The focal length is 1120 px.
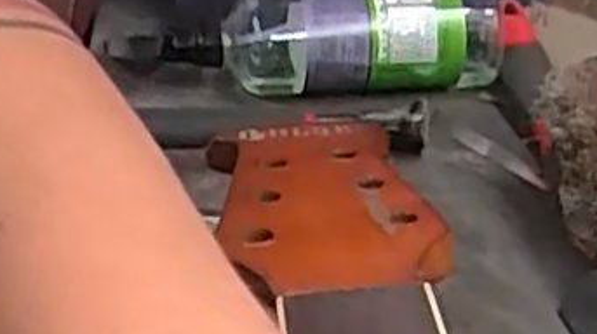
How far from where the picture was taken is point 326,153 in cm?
44.4

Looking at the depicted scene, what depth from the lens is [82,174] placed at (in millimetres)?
269

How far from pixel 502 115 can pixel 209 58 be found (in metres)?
0.186

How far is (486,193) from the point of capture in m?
0.627

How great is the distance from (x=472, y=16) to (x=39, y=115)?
1.566 feet

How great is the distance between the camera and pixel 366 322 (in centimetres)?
30.4

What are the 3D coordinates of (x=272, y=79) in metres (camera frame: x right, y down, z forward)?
(-0.016, -0.055, 0.716)

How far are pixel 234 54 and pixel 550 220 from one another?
9.41 inches

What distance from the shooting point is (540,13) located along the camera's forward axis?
2.446ft

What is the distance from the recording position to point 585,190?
53.0 centimetres

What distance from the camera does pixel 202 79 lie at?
727 millimetres

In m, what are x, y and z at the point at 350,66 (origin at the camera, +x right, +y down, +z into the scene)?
(0.033, -0.062, 0.705)

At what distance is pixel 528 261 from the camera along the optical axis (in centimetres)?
56.6

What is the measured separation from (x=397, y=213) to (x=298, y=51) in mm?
337

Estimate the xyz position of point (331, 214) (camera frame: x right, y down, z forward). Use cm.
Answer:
(1.1, 1.6, 37.8)

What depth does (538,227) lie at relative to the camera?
589 millimetres
